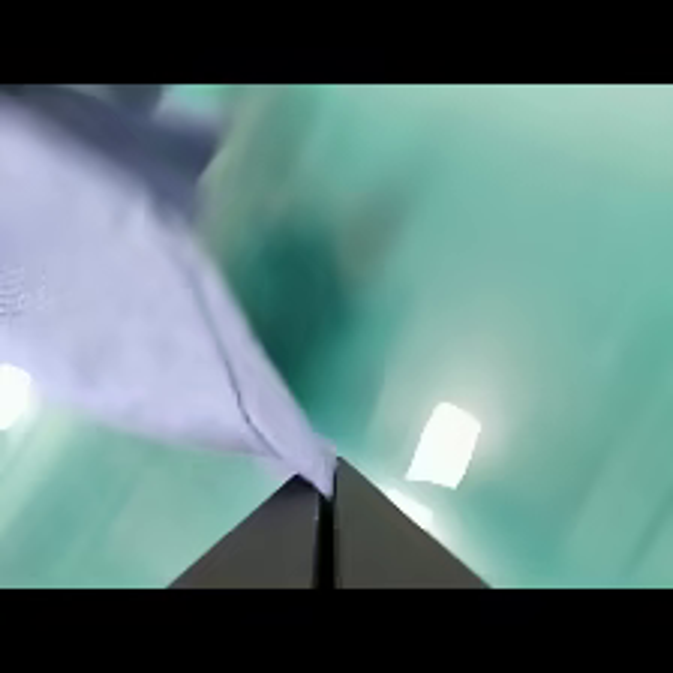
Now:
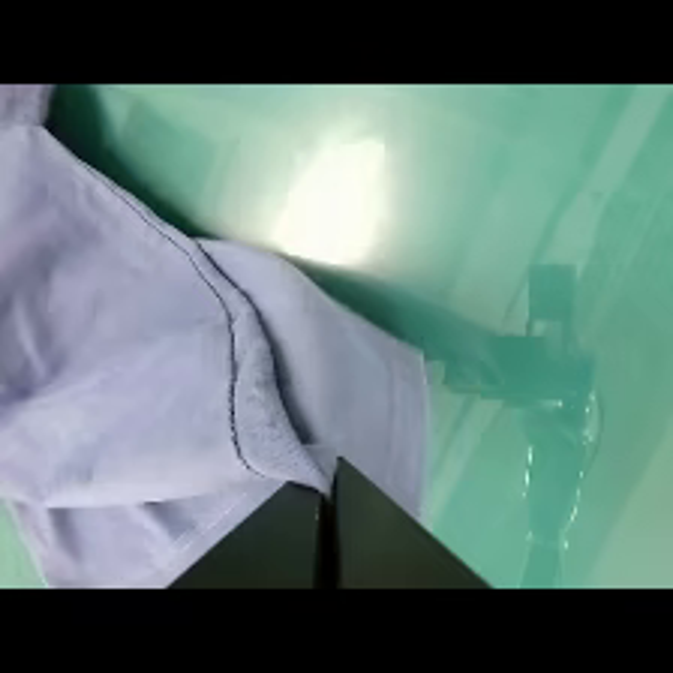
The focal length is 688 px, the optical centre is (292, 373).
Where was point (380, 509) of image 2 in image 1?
on the gripper
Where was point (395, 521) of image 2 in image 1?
on the gripper
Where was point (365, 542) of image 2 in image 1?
on the gripper
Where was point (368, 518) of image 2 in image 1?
on the gripper
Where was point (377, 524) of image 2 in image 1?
on the gripper
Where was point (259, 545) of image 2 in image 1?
on the gripper
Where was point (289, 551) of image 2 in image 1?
on the gripper
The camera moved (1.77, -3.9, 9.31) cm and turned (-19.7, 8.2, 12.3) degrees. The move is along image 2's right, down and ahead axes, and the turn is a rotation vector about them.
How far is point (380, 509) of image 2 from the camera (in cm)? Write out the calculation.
Same point in image 1: it moves with the camera, so can't triangulate
Estimated depth ~ 13.6 cm
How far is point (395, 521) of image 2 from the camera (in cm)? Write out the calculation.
Same point in image 1: it moves with the camera, so can't triangulate
Estimated depth ~ 13.0 cm
